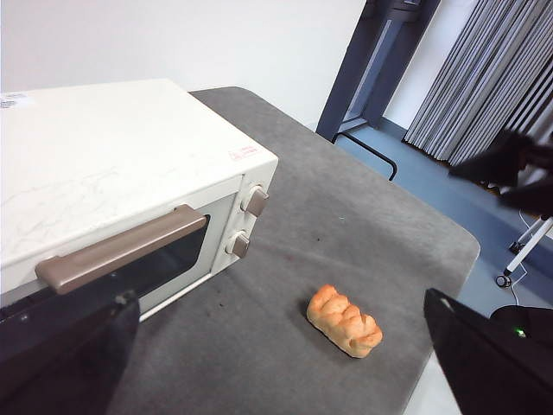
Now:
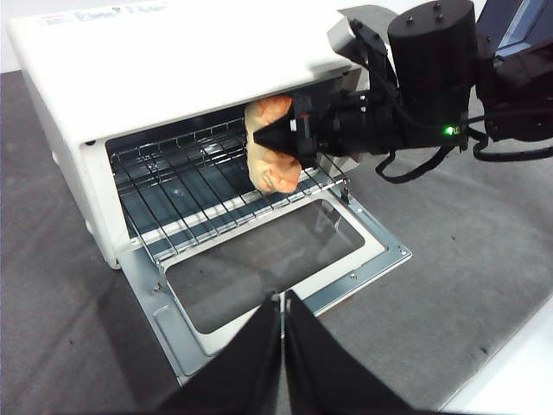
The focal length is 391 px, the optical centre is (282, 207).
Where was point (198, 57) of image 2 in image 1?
[57, 169]
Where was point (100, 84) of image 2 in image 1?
out of view
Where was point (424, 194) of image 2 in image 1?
[302, 281]
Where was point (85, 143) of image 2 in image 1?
out of view
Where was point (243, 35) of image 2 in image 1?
[111, 140]
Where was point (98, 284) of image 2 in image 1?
out of view
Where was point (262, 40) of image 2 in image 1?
[134, 146]
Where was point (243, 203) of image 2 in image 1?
hidden
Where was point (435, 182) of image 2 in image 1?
[309, 268]
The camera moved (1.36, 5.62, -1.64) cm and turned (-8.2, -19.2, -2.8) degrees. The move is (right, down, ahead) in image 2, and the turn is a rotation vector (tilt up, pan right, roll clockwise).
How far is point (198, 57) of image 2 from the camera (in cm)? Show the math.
In image 1: (57, 169)
Lens distortion: small
With the camera's turn undone = (57, 169) rotated by (8.2, 19.2, 2.8) degrees = (208, 112)
Disparity in y = 112 - 57 = 55 px
Pixels from centre = 112 - 207 = -95 px
Depth = (focal length × move down - pixels from centre × move ahead) / disparity = (391 × 5.62 - (-95) × (-1.64)) / 55 = (2197.42 - 155.8) / 55 = 2041.62 / 55 = 37.1 cm
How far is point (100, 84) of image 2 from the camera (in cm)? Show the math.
In image 1: out of view, so can't triangulate
Depth by eye ≈ 32.5 cm
